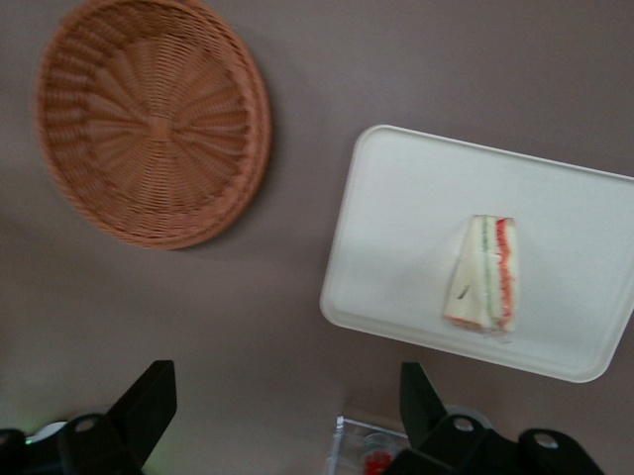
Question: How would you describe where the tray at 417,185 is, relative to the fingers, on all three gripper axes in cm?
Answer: 13.5 right, then 7.0 up, then 32.8 forward

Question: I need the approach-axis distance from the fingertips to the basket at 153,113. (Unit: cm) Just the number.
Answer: 34.9

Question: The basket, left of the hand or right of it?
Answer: left

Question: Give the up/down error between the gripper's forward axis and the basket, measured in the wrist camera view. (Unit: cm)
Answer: 16.0 up

